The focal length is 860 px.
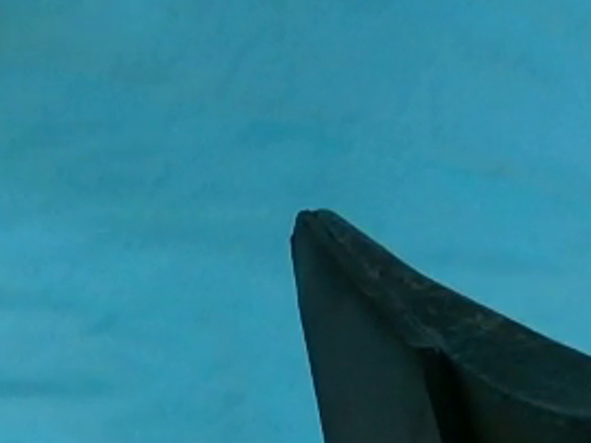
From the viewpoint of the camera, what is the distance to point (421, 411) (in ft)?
0.293

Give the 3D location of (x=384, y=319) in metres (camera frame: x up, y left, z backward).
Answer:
(-0.011, -0.010, -0.101)

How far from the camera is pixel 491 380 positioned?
0.080 meters

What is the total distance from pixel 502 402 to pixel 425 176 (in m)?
0.194

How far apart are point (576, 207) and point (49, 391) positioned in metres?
0.176

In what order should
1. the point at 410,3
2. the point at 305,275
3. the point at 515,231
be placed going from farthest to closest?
1. the point at 515,231
2. the point at 410,3
3. the point at 305,275

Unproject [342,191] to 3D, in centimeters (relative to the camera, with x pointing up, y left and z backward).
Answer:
(0.9, -1.3, -26.3)

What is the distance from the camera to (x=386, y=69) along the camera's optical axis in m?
0.247

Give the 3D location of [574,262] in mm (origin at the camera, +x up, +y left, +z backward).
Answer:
(-12, -84, -282)

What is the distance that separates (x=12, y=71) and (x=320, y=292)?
0.137 m

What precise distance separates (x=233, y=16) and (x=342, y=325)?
13.4 centimetres

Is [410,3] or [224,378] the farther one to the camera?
[224,378]

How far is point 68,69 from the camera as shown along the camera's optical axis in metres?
0.234

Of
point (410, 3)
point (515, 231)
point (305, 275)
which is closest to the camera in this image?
point (305, 275)

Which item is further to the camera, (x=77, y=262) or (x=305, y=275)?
(x=77, y=262)

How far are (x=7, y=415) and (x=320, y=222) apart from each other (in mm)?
188

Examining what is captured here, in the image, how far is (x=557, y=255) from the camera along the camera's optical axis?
0.920ft

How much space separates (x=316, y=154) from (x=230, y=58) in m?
0.039

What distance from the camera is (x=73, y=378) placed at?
0.924ft

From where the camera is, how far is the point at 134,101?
241 mm

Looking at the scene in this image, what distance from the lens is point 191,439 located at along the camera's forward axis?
0.974 ft

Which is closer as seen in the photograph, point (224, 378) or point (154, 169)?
point (154, 169)

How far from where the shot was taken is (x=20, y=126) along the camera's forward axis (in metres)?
0.240
